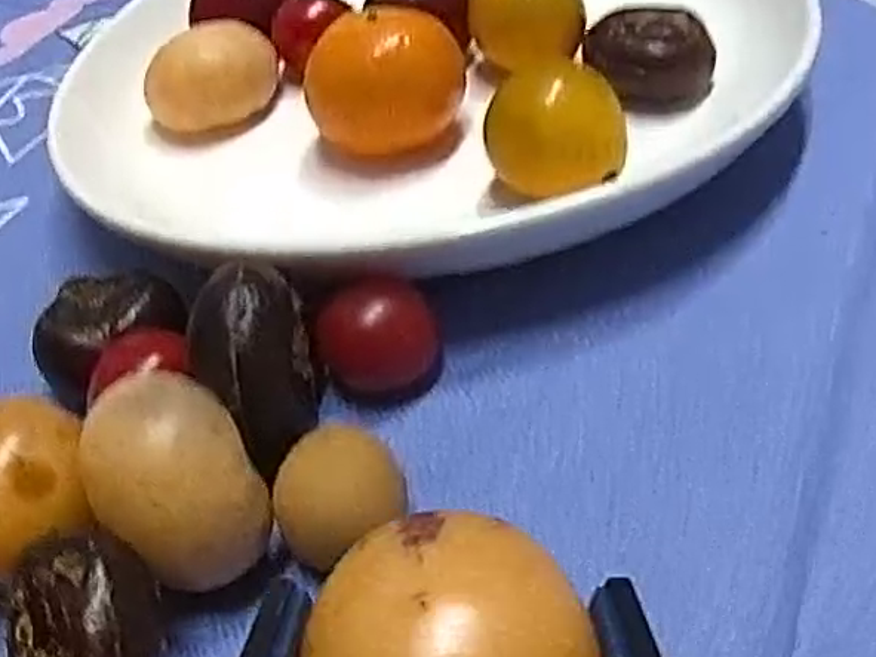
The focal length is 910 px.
> Test: the bright orange seen at 389,71 width greater than 4.5 in? Reply YES or NO.
NO
> Need depth of the small red tomato seen at 381,346 from the camera. (Unit: inches)
8.0
> Kindly provide the distance between the bright orange seen at 389,71 and the small red tomato seen at 381,346. (Unit: inches)
3.5
> From the camera, how far is the bright orange seen at 389,71? (Unit: inches)
9.6
